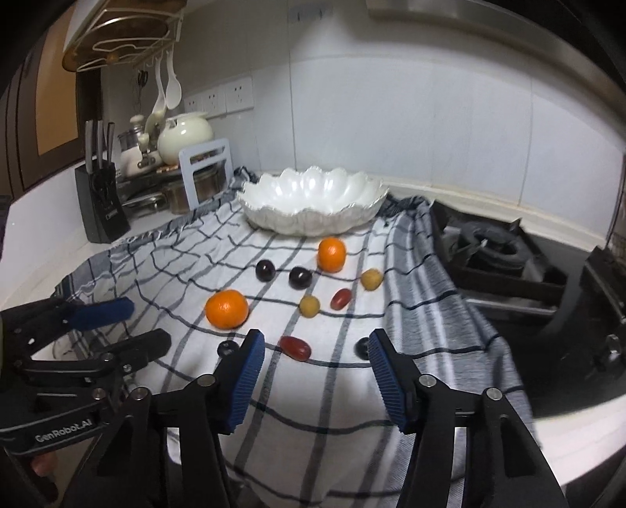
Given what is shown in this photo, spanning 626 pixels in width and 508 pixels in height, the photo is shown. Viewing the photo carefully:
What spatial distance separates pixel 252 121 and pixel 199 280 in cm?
46.6

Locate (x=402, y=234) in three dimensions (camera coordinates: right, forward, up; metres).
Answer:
(0.145, 0.385, 0.057)

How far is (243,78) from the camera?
465 millimetres

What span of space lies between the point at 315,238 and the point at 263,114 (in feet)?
1.294

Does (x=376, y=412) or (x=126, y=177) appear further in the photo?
(x=126, y=177)

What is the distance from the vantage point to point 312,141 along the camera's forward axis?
535 mm

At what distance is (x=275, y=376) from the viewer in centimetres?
19.6

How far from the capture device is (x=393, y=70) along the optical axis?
1.230 feet

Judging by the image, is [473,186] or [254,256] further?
[473,186]

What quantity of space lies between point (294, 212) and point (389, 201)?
204 millimetres

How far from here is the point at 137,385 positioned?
0.556ft

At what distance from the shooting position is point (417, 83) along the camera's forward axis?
1.231 feet

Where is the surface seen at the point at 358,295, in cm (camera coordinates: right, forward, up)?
(4.9, 27.7, -3.1)

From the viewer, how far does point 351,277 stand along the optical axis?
0.310m

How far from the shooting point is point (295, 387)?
18.7 centimetres

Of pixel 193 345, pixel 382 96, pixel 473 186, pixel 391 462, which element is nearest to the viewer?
pixel 391 462

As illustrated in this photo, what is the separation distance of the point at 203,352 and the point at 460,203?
1.931ft

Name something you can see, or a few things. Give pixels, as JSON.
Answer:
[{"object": "knife block", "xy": [101, 203]}]
